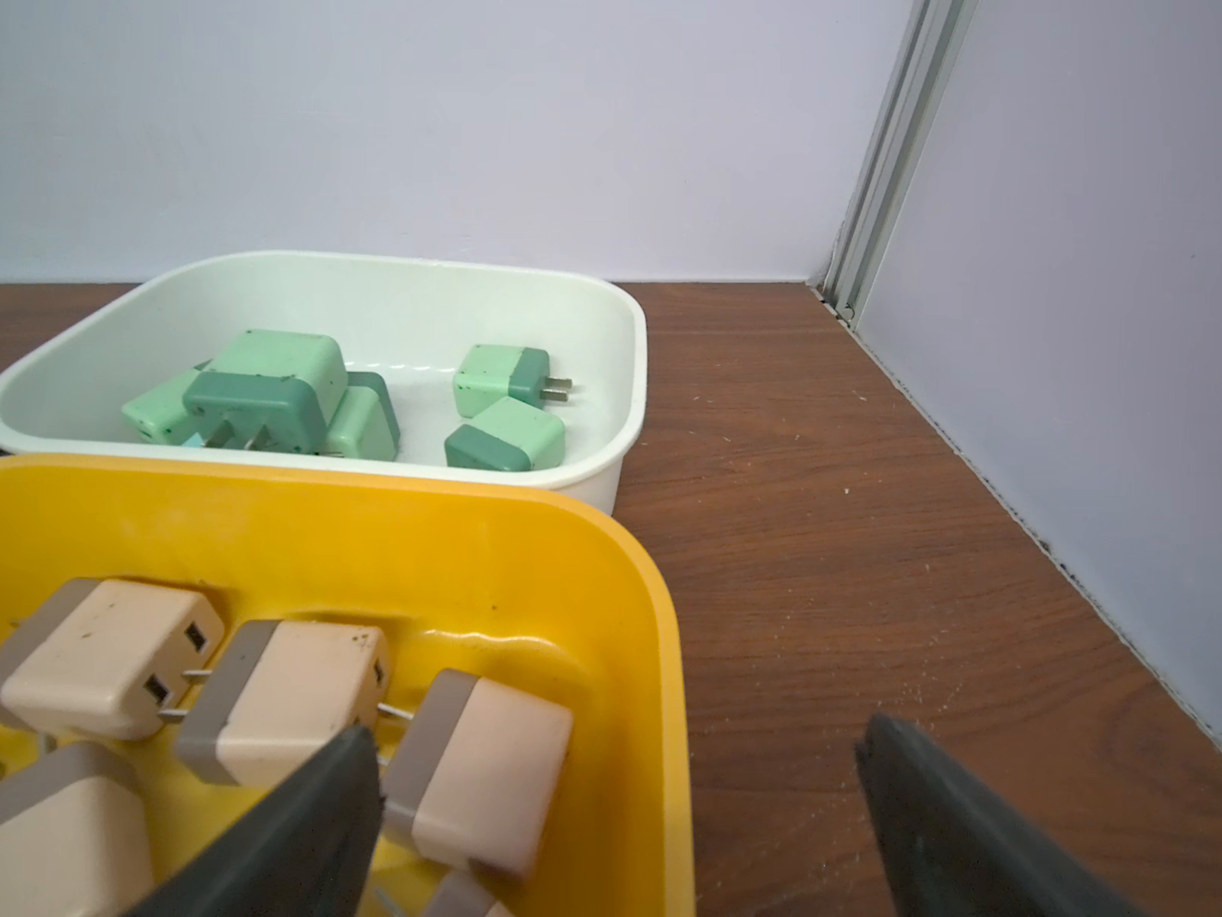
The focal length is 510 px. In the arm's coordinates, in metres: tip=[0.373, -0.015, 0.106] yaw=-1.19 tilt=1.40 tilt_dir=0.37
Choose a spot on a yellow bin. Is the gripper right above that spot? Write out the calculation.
Yellow bin: at (505, 584)
Spot straight below the gripper: (599, 900)
Offset right in the image ≈ -0.036 m
Offset up in the image ≈ 0.077 m
Image right, in the arm's axes = (cos(yaw), sin(yaw)) = (cos(-1.19), sin(-1.19)) = (0.372, -0.928)
Image up, in the arm's axes = (-sin(yaw), cos(yaw)) = (0.928, 0.372)
Move = offset right * image right + offset up * image up = -0.036 * (0.372, -0.928) + 0.077 * (0.928, 0.372) = (0.058, 0.062) m
New position = tip + move = (0.373, -0.015) + (0.058, 0.062) = (0.431, 0.047) m
Length of the move = sqrt(0.058^2 + 0.062^2) = 0.085 m
Lined up (within 0.02 m)? 0.085 >= 0.02, so no
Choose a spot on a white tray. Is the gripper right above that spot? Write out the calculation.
White tray: at (403, 313)
Spot straight below the gripper: (599, 900)
Offset right in the image ≈ -0.121 m
Offset up in the image ≈ 0.243 m
Image right, in the arm's axes = (cos(yaw), sin(yaw)) = (cos(-1.19), sin(-1.19)) = (0.372, -0.928)
Image up, in the arm's axes = (-sin(yaw), cos(yaw)) = (0.928, 0.372)
Move = offset right * image right + offset up * image up = -0.121 * (0.372, -0.928) + 0.243 * (0.928, 0.372) = (0.180, 0.203) m
New position = tip + move = (0.373, -0.015) + (0.180, 0.203) = (0.553, 0.188) m
Length of the move = sqrt(0.180^2 + 0.203^2) = 0.271 m
Lined up (within 0.02 m)? 0.271 >= 0.02, so no
